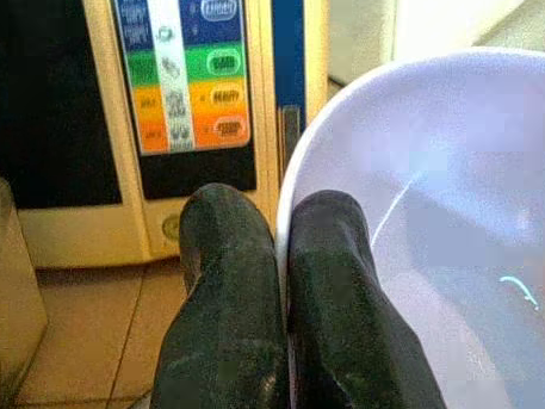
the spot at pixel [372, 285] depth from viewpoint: 71 mm
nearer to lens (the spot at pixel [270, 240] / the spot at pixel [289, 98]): the spot at pixel [270, 240]
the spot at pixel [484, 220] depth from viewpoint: 157 mm
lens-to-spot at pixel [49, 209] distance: 297 mm
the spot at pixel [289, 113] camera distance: 293 mm
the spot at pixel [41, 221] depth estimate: 300 mm
